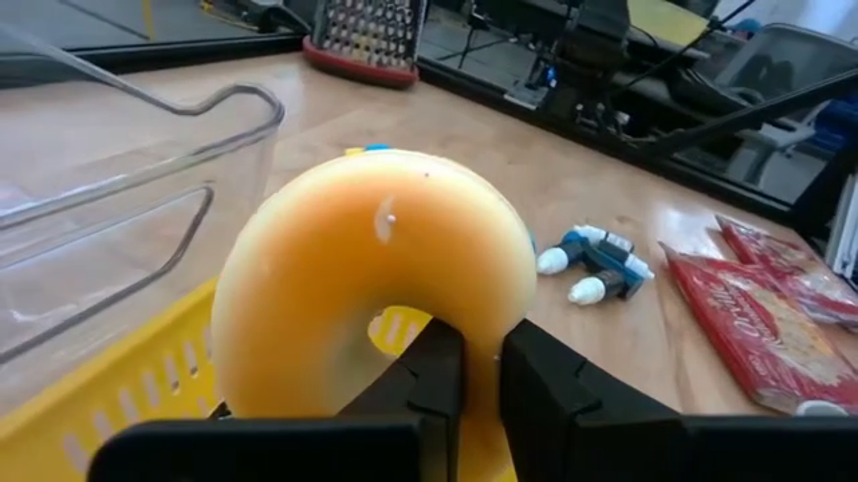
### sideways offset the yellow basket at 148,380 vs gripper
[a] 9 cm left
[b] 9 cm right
a

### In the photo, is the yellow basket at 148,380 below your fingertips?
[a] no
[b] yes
b

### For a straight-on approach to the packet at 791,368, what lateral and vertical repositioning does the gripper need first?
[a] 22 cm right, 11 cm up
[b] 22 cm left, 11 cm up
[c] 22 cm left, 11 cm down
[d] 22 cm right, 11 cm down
d

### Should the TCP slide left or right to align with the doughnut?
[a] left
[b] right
a

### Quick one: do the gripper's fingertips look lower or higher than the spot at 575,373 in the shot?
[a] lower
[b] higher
b

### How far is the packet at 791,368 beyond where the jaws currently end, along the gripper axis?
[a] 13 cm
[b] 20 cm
a

